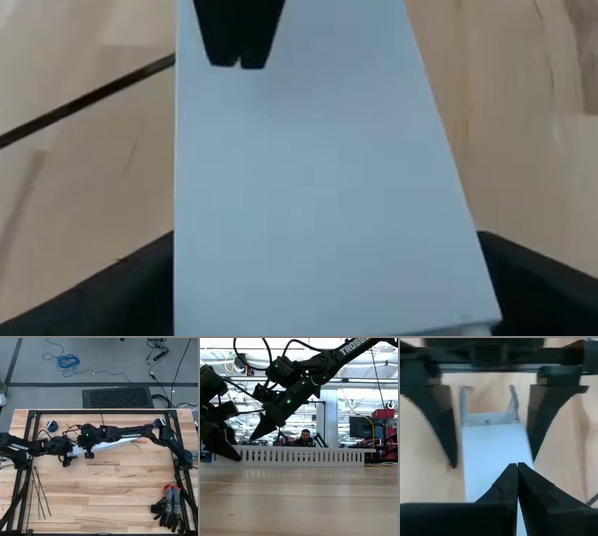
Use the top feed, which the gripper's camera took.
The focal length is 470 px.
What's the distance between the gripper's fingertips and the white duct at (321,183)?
I estimate 2.4 centimetres.
